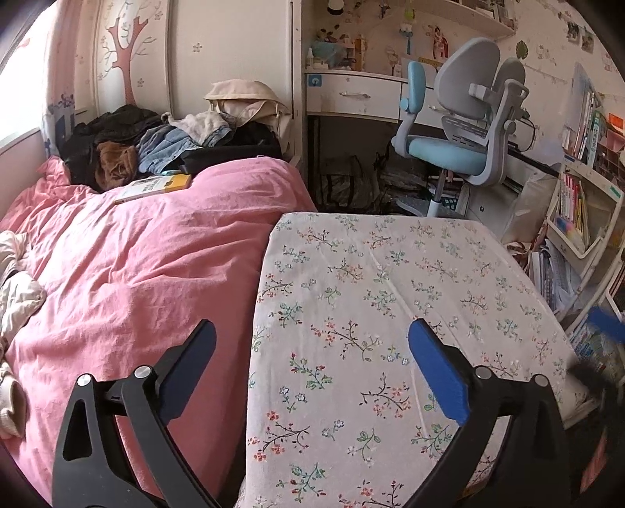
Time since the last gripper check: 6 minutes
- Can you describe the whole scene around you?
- I'm in a lived-in bedroom, with a pink-covered bed on the left and a flat surface covered in floral cloth in front of me. Clothes are heaped at the far end of the bed, and a desk with a blue and grey chair stands at the back. Shelves filled with books and other items are on the right, and my gripper's dark fingers show along the bottom.
- What distance is the floral-cloth table seen at column 370, row 280 from the camera at? Reply in plain English.
- Close to 346 millimetres.
- What's the depth to the point seen at column 157, row 187? Reply in plain English.
- About 556 millimetres.
- What's the z-distance of pixel column 334, row 170 from the camera? Reply in plain English.
- 1369 millimetres or so.
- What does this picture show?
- It shows a cluttered bedroom with a bed, a pile of clothes, a flower-patterned surface, a desk with a swivel chair, and bookshelves.
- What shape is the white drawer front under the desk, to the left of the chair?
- Rectangular
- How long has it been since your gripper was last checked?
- It has been 6 minutes since my last gripper check.
